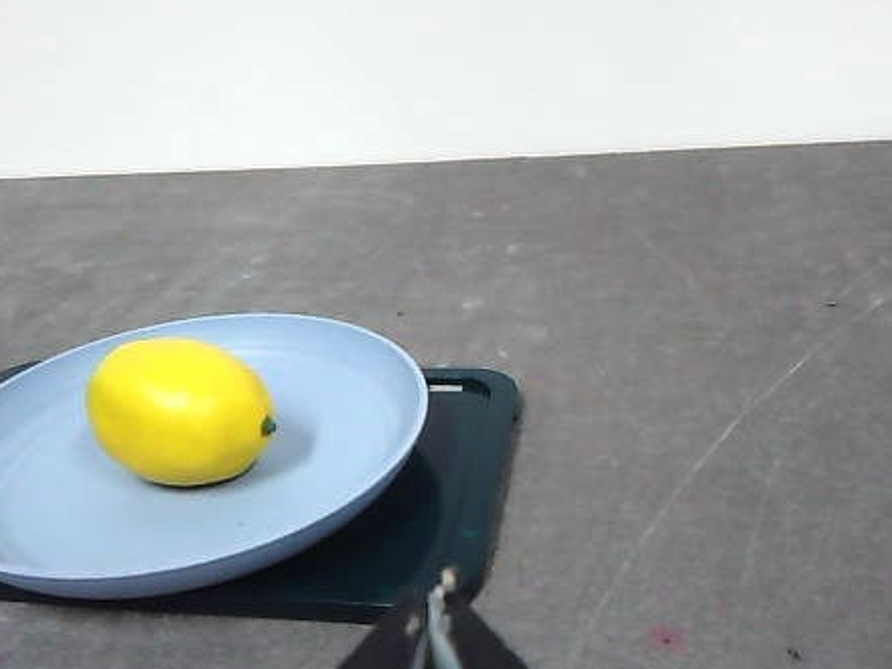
Prompt: Dragging the plate at 15,491 to the right in the image: away from the centre or toward the centre?
Response: toward the centre

Prompt: Pulling the lemon at 181,410 to centre it in the picture: is the trailing edge its right or left side?
Response: left

